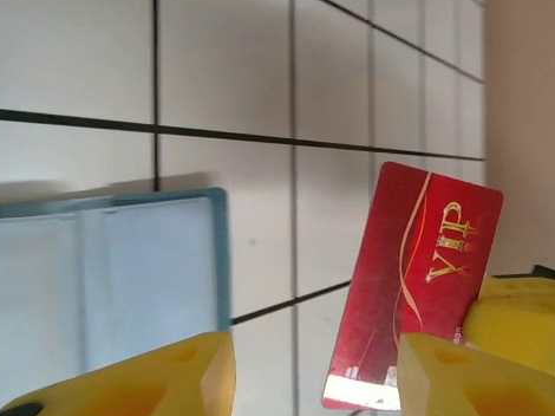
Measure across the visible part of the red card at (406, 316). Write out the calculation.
True size: about 8.3 cm
Edge pixels: (382, 409), (444, 176)
Apparent size = sqrt((444 - 382)^2 + (409 - 176)^2) = 241 px
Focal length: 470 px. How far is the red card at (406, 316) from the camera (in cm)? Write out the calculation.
Depth = focal length * true size / apparent size = 470 * 8.3 / 241 = 16.2 cm
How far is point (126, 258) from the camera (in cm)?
19.4
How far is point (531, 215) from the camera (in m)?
0.61
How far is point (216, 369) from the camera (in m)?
0.08
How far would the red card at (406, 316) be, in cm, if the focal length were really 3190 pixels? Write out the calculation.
Depth = focal length * true size / apparent size = 3190 * 8.3 / 241 = 109.9 cm
